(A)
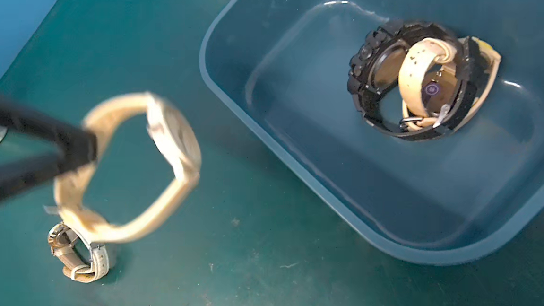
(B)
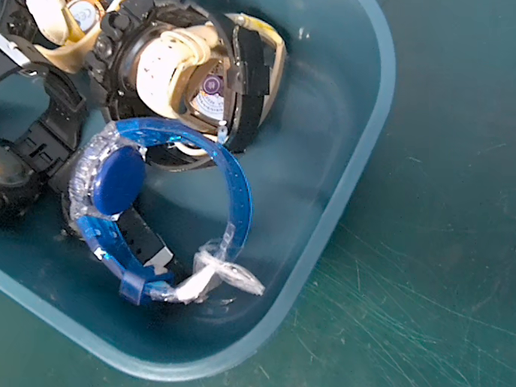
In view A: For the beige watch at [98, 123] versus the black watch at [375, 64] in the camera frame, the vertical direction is down.
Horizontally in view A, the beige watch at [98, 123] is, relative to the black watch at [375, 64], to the left.
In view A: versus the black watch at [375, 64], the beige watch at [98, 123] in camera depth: closer
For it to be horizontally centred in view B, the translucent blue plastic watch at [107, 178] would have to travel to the right.
